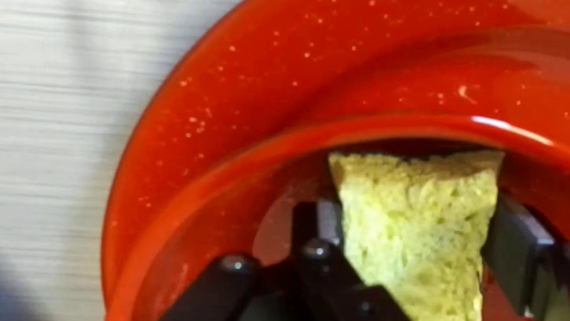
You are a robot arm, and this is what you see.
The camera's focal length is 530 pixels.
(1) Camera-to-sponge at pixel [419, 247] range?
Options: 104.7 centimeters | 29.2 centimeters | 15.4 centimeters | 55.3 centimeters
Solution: 15.4 centimeters
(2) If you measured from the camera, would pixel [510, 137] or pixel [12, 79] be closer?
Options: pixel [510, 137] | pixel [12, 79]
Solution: pixel [510, 137]
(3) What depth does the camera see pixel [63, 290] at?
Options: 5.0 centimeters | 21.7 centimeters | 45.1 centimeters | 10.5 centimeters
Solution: 21.7 centimeters
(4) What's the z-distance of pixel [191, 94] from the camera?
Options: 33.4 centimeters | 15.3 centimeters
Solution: 15.3 centimeters
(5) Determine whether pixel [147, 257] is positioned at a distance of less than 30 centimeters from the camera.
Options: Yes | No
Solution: Yes
